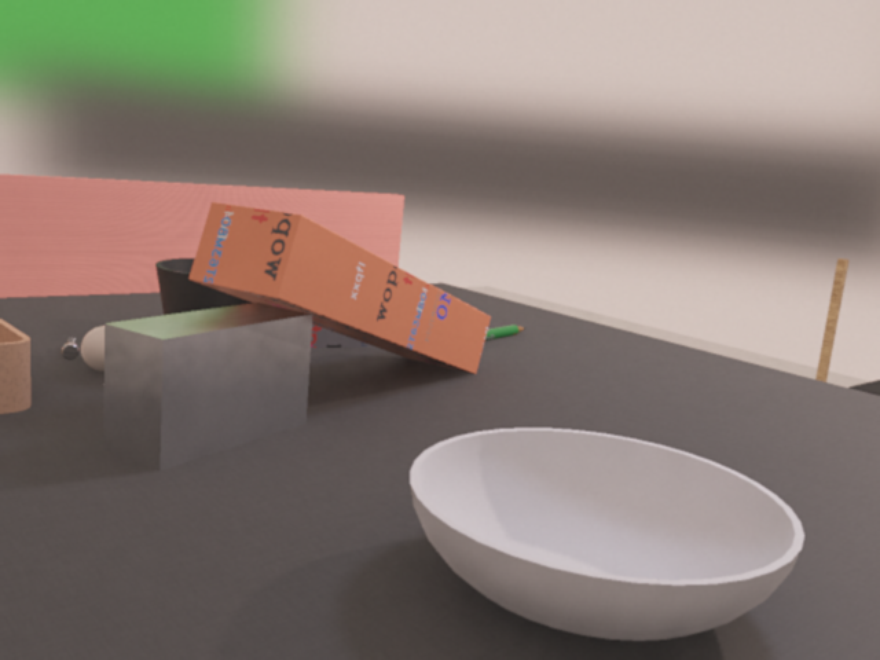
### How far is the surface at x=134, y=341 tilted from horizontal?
90 deg

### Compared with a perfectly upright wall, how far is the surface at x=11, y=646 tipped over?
90 deg

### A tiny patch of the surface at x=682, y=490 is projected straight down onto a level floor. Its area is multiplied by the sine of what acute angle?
27 deg

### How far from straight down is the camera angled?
79 deg

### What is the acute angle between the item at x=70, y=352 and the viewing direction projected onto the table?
23 deg

